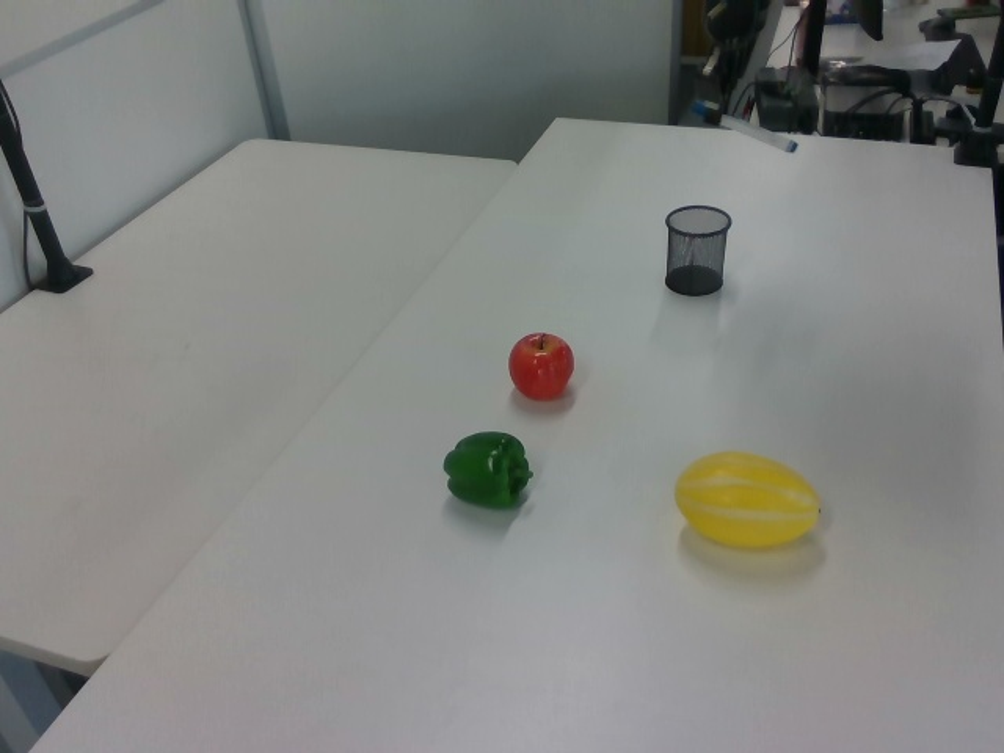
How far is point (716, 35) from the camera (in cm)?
111.7
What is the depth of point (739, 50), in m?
1.137
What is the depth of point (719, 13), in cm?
109.8
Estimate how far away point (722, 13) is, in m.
1.096
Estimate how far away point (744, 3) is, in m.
1.079
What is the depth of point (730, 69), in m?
1.154
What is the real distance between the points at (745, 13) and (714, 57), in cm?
6.1
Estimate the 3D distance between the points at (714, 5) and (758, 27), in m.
0.058
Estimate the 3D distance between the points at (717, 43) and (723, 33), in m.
0.014
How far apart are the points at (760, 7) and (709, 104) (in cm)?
14.0
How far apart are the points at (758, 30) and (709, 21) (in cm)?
5.7
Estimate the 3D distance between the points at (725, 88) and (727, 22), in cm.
9.3
